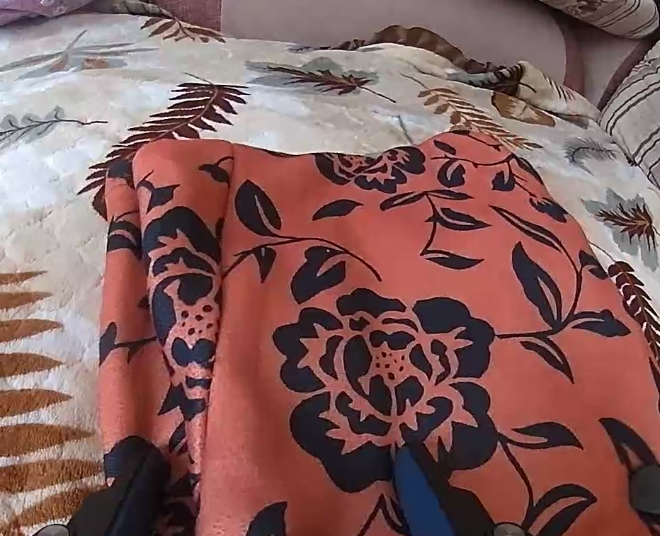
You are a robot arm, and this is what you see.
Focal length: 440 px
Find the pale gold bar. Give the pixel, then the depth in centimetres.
I can't tell, because I don't see any pale gold bar.
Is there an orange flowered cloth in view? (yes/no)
Yes.
